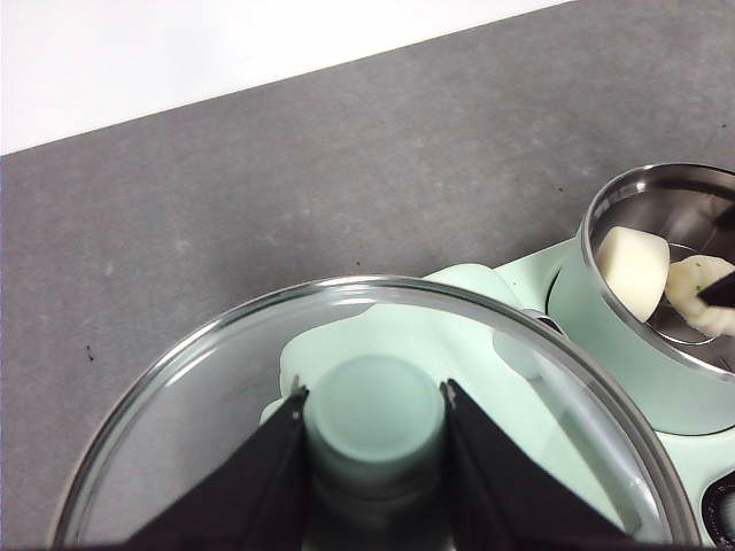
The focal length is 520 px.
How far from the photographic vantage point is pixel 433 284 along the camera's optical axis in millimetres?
177

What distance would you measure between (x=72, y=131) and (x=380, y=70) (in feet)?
1.16

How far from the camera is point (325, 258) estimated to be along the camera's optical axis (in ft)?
1.56

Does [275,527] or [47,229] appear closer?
[275,527]

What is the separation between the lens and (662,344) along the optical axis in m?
0.28

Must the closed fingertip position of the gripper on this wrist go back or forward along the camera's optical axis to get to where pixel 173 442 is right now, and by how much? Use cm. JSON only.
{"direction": "forward", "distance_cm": 3.5}

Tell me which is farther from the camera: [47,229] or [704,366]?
[47,229]

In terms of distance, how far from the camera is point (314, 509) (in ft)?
0.35

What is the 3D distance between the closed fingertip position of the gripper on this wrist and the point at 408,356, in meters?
0.05

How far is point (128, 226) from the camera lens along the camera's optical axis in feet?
1.63

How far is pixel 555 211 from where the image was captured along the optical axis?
512 millimetres

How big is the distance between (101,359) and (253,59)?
370 mm

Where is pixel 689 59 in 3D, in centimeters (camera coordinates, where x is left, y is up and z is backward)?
(-39.2, 27.2, -65.4)

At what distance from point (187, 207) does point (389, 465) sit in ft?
1.54

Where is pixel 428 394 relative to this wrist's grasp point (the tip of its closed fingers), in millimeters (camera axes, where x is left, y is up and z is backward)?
(-9, 7, 23)

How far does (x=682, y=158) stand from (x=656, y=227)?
25.4cm

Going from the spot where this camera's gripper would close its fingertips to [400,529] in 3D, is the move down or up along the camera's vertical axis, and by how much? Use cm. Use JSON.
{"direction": "down", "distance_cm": 2.0}

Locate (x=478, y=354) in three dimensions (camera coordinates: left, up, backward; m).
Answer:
(-0.034, -0.026, -0.175)

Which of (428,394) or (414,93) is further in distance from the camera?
(414,93)

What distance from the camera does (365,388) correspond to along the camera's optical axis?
101 millimetres

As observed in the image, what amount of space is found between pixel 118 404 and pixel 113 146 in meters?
0.48

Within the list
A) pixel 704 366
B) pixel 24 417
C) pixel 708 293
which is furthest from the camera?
pixel 24 417

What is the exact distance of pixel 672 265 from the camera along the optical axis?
13.41 inches

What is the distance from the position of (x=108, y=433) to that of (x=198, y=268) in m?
0.34

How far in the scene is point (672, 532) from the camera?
0.449ft

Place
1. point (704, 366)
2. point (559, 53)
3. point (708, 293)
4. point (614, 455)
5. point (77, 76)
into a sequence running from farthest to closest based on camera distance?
point (559, 53), point (77, 76), point (708, 293), point (704, 366), point (614, 455)

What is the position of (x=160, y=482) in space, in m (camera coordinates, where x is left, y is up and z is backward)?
(0.063, -0.060, -0.153)
